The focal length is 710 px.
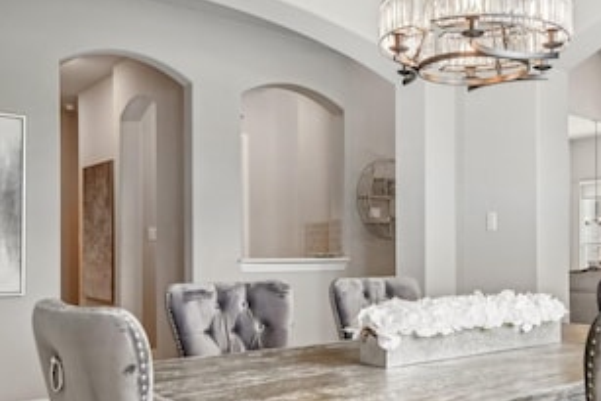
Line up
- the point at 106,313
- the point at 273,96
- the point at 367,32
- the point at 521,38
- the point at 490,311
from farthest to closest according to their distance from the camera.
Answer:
1. the point at 273,96
2. the point at 367,32
3. the point at 521,38
4. the point at 490,311
5. the point at 106,313

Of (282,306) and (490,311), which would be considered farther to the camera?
(282,306)

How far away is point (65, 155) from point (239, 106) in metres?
4.74

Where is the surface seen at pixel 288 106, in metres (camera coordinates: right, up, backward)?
(-0.10, 1.02, -8.00)

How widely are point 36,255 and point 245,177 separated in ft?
12.1

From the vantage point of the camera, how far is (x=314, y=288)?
600 centimetres

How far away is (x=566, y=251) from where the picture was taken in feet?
14.5

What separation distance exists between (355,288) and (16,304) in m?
2.67

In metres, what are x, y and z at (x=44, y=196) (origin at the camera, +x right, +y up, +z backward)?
(-1.62, 0.01, -4.94)

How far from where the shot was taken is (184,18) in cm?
555

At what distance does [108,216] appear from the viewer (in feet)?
24.4

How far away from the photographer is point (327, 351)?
244 cm

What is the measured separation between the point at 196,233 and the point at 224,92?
1.11m

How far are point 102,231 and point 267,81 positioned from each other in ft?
8.65

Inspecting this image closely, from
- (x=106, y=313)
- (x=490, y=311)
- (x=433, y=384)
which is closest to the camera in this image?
(x=106, y=313)

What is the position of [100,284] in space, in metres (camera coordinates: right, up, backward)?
(-2.00, -0.88, -7.65)

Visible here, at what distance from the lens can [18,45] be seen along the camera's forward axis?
4902 millimetres

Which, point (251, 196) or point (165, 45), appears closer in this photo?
point (165, 45)

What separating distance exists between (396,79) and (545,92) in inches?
38.0

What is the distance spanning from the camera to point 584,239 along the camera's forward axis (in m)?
10.9

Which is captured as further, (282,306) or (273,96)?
(273,96)

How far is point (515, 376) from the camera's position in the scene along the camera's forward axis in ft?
5.95

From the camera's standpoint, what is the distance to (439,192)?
15.3 feet
